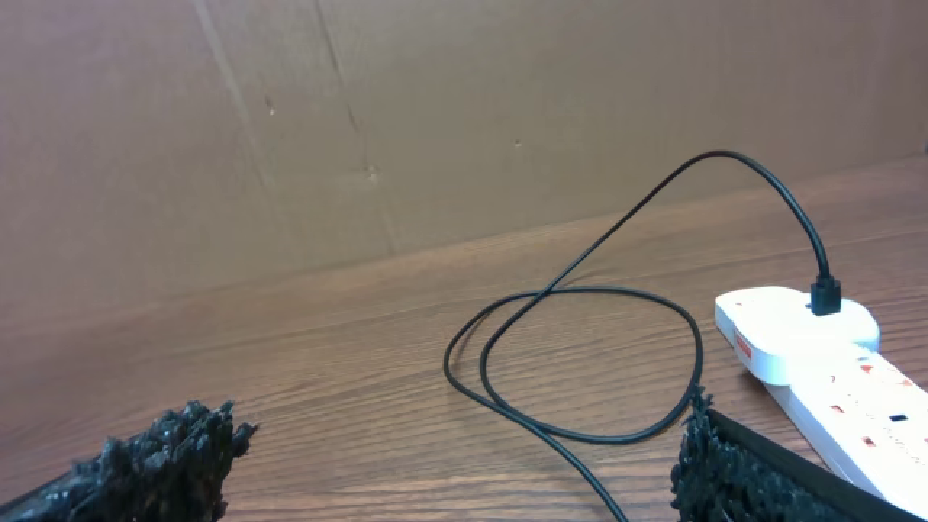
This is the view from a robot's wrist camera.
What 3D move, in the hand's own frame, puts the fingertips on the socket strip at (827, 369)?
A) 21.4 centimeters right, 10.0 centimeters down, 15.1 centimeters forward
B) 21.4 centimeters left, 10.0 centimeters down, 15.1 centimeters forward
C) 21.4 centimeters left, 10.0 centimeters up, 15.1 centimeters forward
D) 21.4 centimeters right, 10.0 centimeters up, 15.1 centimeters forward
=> A) 21.4 centimeters right, 10.0 centimeters down, 15.1 centimeters forward
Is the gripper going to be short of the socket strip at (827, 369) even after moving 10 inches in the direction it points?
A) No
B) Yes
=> A) No
